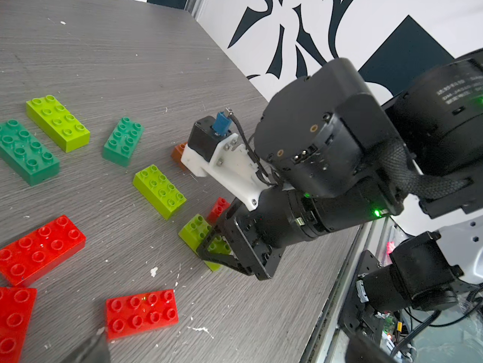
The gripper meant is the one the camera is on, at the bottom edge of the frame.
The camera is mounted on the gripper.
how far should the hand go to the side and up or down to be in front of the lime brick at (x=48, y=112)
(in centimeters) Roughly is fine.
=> Left: 21cm and up: 5cm
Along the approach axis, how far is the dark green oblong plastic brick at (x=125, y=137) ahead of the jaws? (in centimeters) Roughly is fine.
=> 28cm
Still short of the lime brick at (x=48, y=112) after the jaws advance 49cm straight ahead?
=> No
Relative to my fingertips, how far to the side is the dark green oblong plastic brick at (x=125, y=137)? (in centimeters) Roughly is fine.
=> Left: 13cm
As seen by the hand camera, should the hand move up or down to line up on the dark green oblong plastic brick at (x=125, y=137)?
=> Up
